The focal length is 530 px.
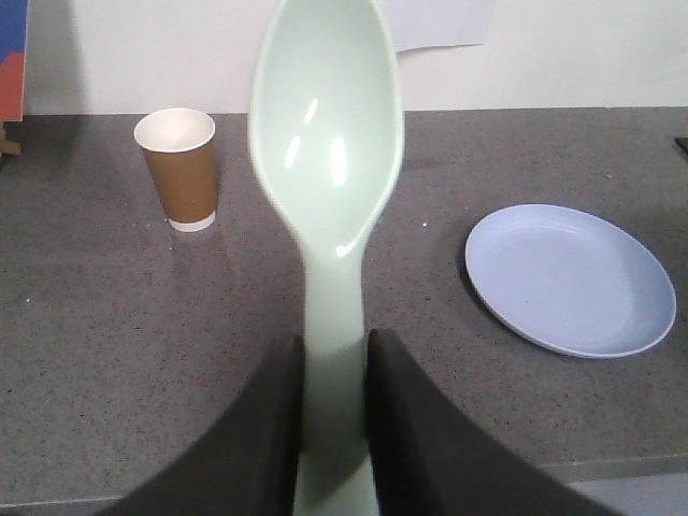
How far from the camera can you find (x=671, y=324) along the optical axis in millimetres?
545

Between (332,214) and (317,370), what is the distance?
0.04m

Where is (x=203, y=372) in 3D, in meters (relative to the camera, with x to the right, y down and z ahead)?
(-0.127, 0.135, 0.519)

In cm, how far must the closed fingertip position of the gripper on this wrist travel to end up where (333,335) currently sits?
1.0

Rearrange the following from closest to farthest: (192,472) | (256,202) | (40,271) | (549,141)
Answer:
(192,472) → (40,271) → (256,202) → (549,141)

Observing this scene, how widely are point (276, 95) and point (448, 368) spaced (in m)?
0.44

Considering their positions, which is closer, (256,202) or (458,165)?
(256,202)

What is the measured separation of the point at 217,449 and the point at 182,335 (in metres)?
0.50

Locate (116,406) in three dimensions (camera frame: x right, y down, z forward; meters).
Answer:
(-0.200, 0.159, 0.490)

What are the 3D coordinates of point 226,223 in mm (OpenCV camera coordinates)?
(-137, -15, 673)

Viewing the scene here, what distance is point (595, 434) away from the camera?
1.606ft

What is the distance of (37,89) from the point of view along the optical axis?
31.94 inches

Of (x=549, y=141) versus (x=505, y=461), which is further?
(x=549, y=141)

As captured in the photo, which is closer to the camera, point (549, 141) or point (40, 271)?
point (40, 271)

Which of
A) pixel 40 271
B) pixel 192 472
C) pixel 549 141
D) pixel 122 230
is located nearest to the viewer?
pixel 192 472

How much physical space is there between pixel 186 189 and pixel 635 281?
52.5cm

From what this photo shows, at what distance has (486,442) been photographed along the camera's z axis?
7.6 cm

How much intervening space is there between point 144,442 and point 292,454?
0.43m

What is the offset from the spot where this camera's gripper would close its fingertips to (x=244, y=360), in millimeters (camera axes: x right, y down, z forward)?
(-90, 96, 409)

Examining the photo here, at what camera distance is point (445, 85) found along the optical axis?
865 mm

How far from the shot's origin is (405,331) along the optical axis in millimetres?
562

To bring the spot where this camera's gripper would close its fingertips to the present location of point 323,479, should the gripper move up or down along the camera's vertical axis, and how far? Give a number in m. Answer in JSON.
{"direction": "down", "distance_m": 0.022}

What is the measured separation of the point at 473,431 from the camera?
0.08 metres

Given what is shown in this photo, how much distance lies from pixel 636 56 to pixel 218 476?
3.259 feet

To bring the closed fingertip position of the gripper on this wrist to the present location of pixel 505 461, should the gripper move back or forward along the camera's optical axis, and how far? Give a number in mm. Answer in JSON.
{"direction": "back", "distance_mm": 50}

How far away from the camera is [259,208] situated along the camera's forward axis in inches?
27.44

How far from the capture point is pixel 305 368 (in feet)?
0.37
